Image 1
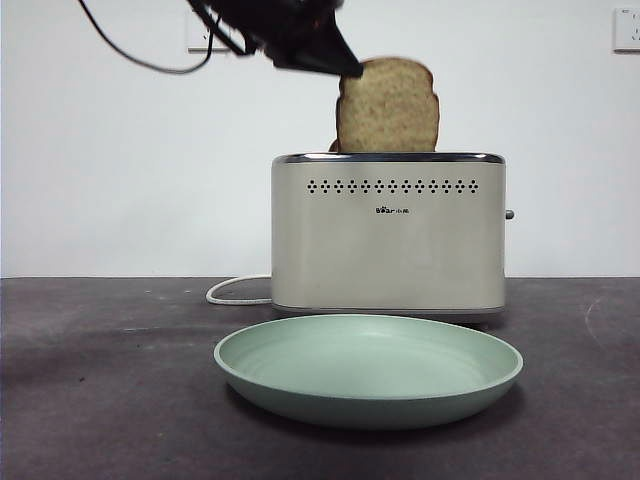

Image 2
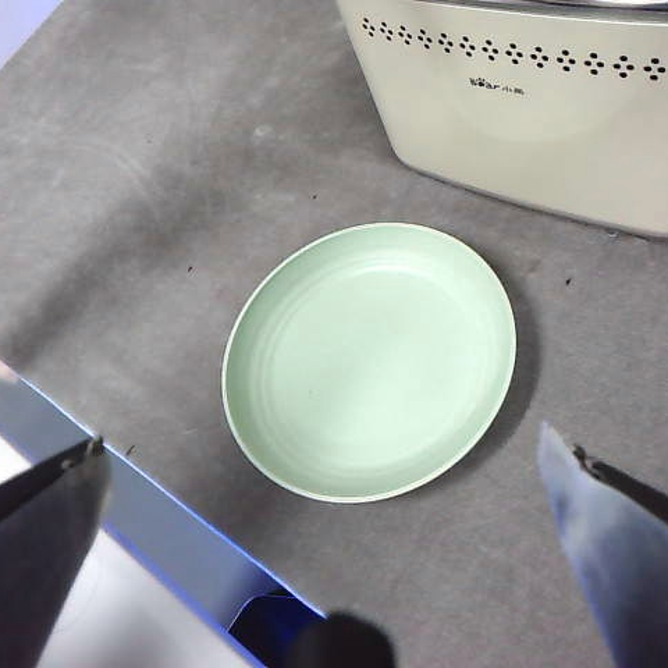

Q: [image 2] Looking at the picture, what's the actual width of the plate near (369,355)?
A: approx. 0.196 meters
